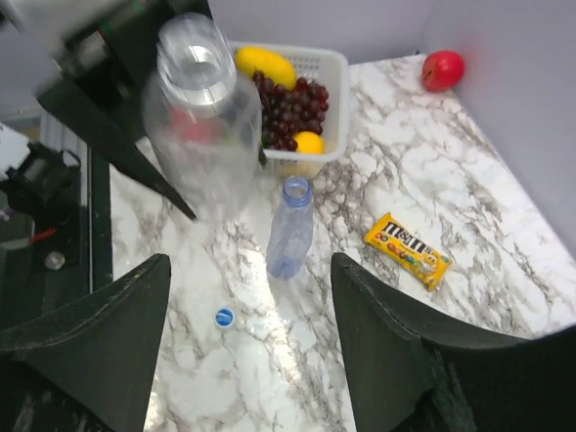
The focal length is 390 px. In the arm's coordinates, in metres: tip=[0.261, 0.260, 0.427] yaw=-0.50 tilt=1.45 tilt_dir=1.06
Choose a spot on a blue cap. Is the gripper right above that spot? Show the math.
Blue cap: at (225, 317)
Going straight down, the gripper lands at: (253, 400)
Error right in the picture ≈ -0.040 m
Error up in the picture ≈ 0.105 m
Picture right, in the arm's axes = (cos(yaw), sin(yaw)) = (cos(-0.50), sin(-0.50)) = (0.878, -0.479)
Picture up, in the arm's axes = (-sin(yaw), cos(yaw)) = (0.479, 0.878)
Move = error right × picture right + error up × picture up = -0.040 × (0.878, -0.479) + 0.105 × (0.479, 0.878) = (0.015, 0.111) m
Goal = tip + move = (0.261, 0.260) + (0.015, 0.111) = (0.276, 0.371) m
Distance to move = √(0.015² + 0.111²) = 0.112 m
Lined up (within 0.02 m)? 0.112 ≥ 0.02, so no
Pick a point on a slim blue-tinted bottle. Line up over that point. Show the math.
Slim blue-tinted bottle: at (292, 224)
Going straight down, the gripper lands at: (253, 400)
Error right in the picture ≈ 0.045 m
Error up in the picture ≈ 0.168 m
Picture right, in the arm's axes = (cos(yaw), sin(yaw)) = (cos(-0.50), sin(-0.50)) = (0.878, -0.479)
Picture up, in the arm's axes = (-sin(yaw), cos(yaw)) = (0.479, 0.878)
Move = error right × picture right + error up × picture up = 0.045 × (0.878, -0.479) + 0.168 × (0.479, 0.878) = (0.120, 0.126) m
Goal = tip + move = (0.261, 0.260) + (0.120, 0.126) = (0.381, 0.386) m
Distance to move = √(0.120² + 0.126²) = 0.174 m
Lined up before moving (within 0.02 m)? 0.174 ≥ 0.02, so no
